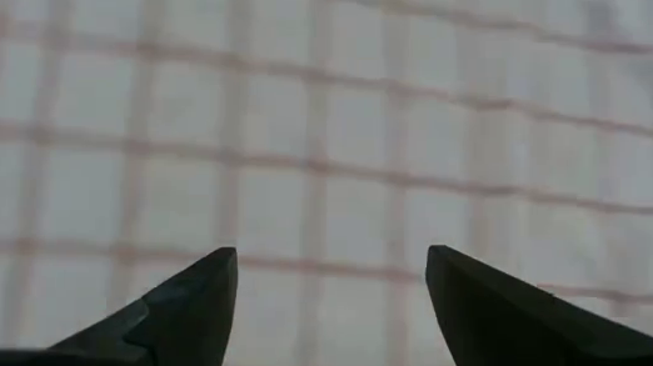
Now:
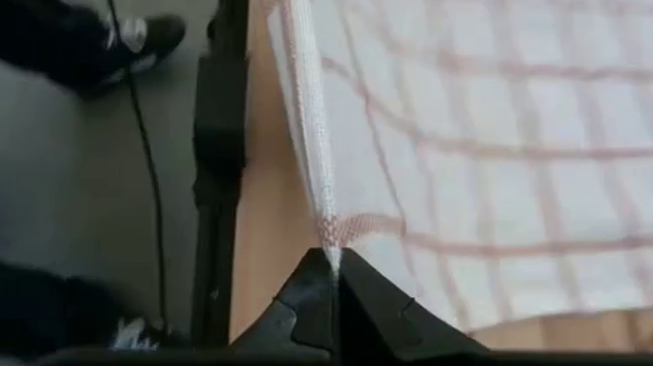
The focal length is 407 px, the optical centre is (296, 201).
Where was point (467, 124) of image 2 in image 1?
[141, 230]
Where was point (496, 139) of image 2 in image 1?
[171, 252]
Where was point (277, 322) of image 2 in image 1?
on the gripper
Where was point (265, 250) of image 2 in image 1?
out of view
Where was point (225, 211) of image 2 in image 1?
out of view
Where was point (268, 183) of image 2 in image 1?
out of view
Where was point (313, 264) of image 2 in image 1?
on the gripper
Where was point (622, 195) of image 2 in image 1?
[305, 335]
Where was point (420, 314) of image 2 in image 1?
on the gripper
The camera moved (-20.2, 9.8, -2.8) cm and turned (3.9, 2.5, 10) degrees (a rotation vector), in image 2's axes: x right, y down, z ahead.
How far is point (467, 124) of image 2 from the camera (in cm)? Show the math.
Match in image 1: (141, 230)
Lens distortion: small
Corrected for the turn = (141, 230) rotated by (-3.9, -2.5, -10) degrees = (129, 288)
Shift in x = 129 − 467 = -338 px
Pixels from centre = 129 − 296 = -167 px
Depth = (focal length × move right − pixels from centre × move ahead) ÷ shift = (407 × (-20.2) − (-167) × (-2.8)) ÷ (-338) = (-8221.4 − 467.6) ÷ (-338) = -8689 ÷ (-338) = 25.7 cm
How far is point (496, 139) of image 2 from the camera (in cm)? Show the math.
Match in image 1: (171, 252)
Lens distortion: small
Corrected for the turn = (171, 252) rotated by (-3.9, -2.5, -10) degrees = (163, 304)
Shift in x = 163 − 496 = -333 px
Pixels from centre = 163 − 296 = -133 px
Depth = (focal length × move right − pixels from centre × move ahead) ÷ shift = (407 × (-20.2) − (-133) × (-2.8)) ÷ (-333) = (-8221.4 − 372.4) ÷ (-333) = -8593.8 ÷ (-333) = 25.8 cm
